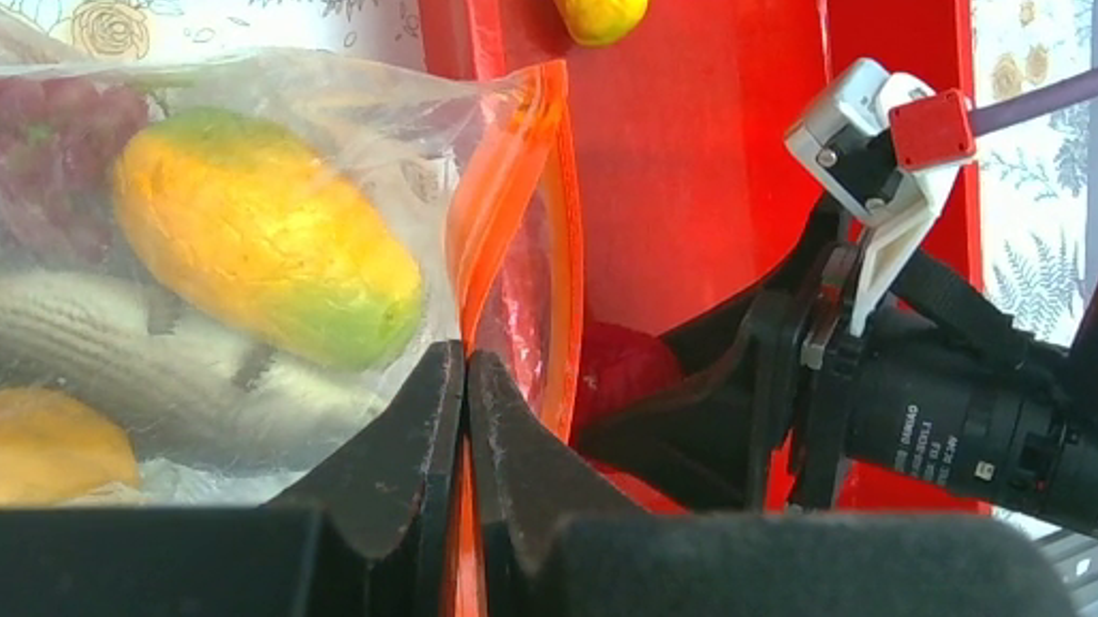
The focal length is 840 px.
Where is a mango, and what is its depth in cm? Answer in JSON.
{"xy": [236, 214], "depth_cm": 24.5}
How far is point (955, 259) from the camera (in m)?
0.440
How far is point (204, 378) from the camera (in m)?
0.279
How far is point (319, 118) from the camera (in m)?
0.270
